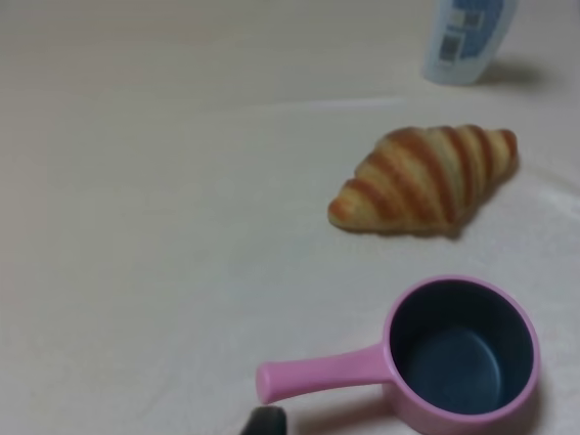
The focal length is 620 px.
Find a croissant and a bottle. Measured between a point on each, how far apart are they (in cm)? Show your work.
Croissant: pixel (424, 178), depth ≈ 39.6 cm
Bottle: pixel (471, 28), depth ≈ 45.1 cm
Difference across the image ≈ 12.2 cm
Depth difference = 45.1 - 39.6 = 5.5 cm
Distance = sqrt(difference across the image^2 + depth difference^2) = sqrt(12.2^2 + 5.5^2) = 13.4 cm
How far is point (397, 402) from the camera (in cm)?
34.1
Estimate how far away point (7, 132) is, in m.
0.464
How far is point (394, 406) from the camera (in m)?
0.352
